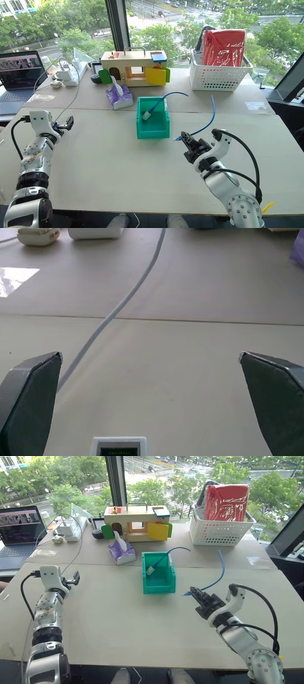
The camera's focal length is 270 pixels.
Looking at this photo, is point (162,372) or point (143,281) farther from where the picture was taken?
point (143,281)

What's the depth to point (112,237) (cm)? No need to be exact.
~35 cm

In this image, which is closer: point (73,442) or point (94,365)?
point (73,442)

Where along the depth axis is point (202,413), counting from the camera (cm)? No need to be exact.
~14 cm

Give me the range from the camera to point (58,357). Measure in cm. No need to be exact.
~10 cm

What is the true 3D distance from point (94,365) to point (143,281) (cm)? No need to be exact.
~11 cm

